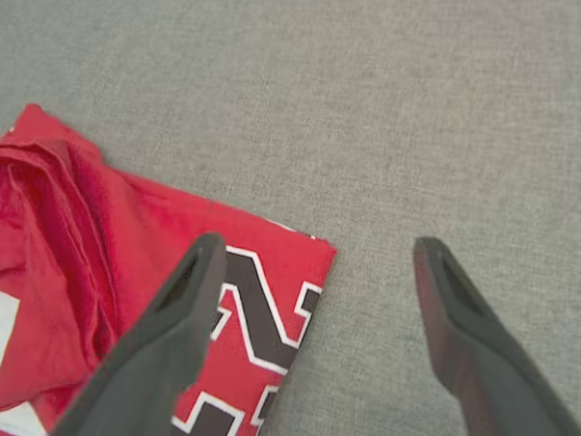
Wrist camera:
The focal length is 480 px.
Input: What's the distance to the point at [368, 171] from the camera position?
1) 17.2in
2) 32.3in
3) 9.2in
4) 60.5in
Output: 3
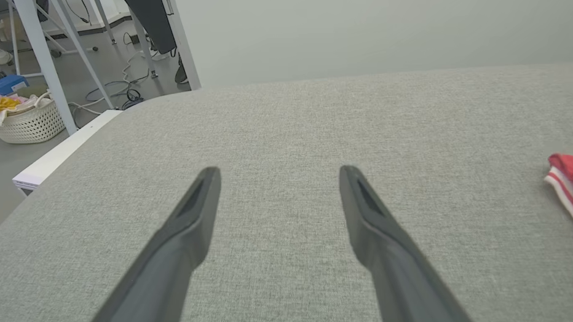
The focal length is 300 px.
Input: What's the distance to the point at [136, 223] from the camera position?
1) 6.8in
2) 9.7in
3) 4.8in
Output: 2
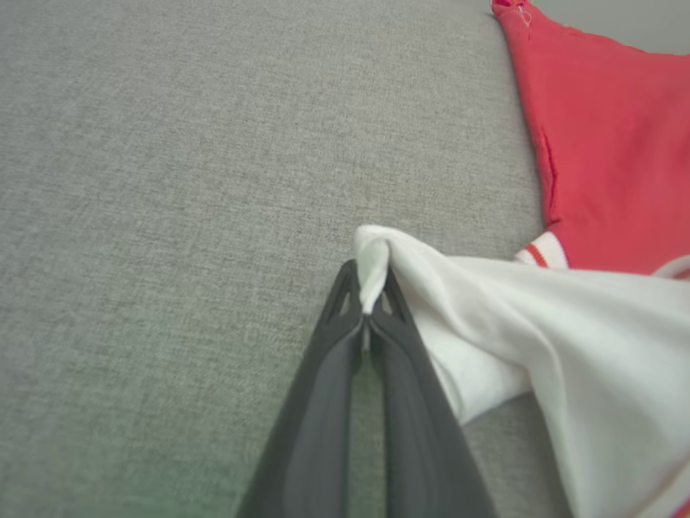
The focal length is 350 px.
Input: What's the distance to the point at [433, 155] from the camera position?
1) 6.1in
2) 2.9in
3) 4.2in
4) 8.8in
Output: 1
